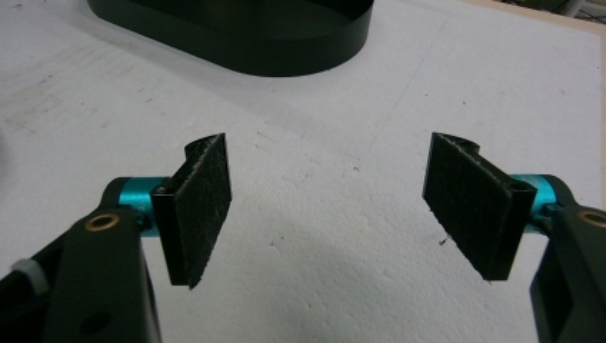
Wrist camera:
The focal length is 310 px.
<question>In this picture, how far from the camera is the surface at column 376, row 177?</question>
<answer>The depth of the surface at column 376, row 177 is 17 cm.</answer>
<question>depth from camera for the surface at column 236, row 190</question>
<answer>Along the camera's viewing axis, the surface at column 236, row 190 is 17 cm out.</answer>
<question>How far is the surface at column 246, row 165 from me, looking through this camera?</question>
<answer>In this image, the depth of the surface at column 246, row 165 is roughly 18 cm.</answer>
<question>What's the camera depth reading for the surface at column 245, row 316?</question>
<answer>From where the picture was taken, the surface at column 245, row 316 is about 13 cm away.</answer>
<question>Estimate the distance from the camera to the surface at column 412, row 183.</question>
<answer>The estimated depth of the surface at column 412, row 183 from the camera is 17 cm.</answer>
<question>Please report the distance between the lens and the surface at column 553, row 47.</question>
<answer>From where the picture was taken, the surface at column 553, row 47 is about 26 cm away.</answer>
